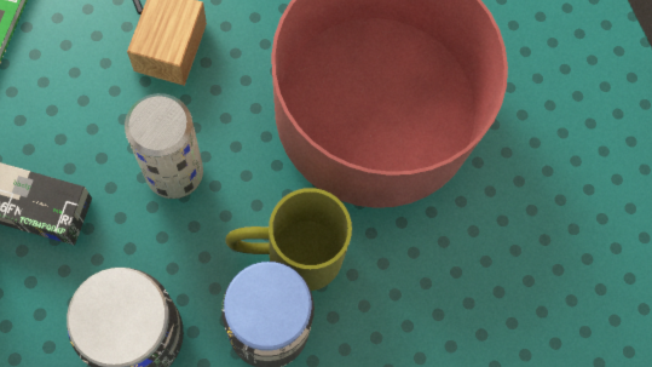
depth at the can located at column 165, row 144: 75.4 cm.
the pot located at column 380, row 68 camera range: 92.2 cm.
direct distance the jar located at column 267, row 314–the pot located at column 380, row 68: 30.4 cm.
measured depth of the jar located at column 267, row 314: 72.3 cm.
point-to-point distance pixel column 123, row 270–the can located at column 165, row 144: 10.3 cm.
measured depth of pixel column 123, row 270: 74.9 cm.
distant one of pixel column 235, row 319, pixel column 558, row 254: Pixel column 558, row 254.
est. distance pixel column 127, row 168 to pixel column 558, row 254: 40.4 cm.
